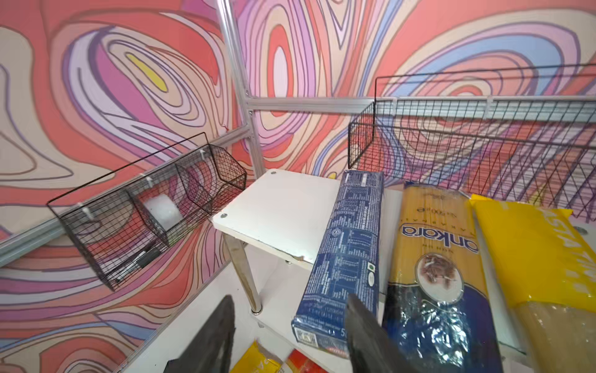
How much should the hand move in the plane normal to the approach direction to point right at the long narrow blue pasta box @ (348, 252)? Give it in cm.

Move the gripper 7.1cm to the right and 7.8cm down.

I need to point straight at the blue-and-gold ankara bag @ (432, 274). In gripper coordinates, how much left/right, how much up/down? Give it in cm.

To line the gripper up with the blue-and-gold ankara bag @ (432, 274) in its own frame, it should move 15.1cm to the right and 8.3cm down.

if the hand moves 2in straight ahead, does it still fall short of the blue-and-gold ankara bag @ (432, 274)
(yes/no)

Yes

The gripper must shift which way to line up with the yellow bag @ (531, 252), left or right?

For the yellow bag @ (531, 252), it's right.

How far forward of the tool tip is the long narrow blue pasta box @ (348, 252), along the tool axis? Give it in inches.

4.4in or so.

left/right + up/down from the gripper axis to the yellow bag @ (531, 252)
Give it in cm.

The sideways and vertical offset from the gripper's axis to the yellow bag @ (531, 252) is 25.2cm to the right and 6.4cm down.

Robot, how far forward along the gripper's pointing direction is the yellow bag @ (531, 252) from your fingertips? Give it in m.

Approximately 0.096m.

